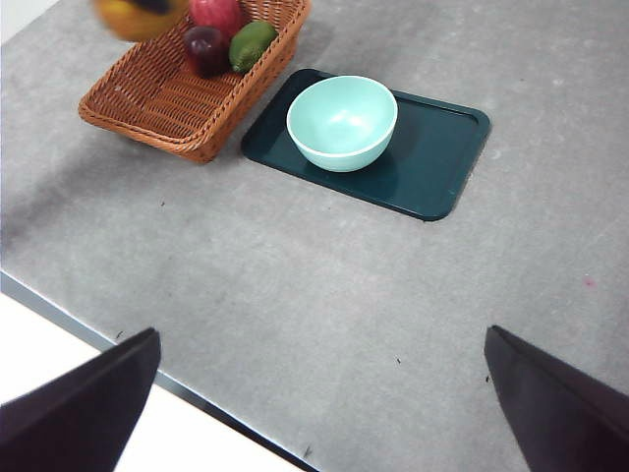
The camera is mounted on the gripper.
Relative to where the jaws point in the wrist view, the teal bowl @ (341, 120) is 0.8 cm up.
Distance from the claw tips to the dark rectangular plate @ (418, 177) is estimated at 39.0 cm.
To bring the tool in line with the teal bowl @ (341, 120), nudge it right.
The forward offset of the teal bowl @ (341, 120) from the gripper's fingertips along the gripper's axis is 43.6 cm.
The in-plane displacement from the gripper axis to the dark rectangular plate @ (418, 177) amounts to 10.5 cm right and 4.6 cm down.
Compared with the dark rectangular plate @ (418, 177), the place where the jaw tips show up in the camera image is lower.
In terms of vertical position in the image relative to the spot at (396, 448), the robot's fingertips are further up.
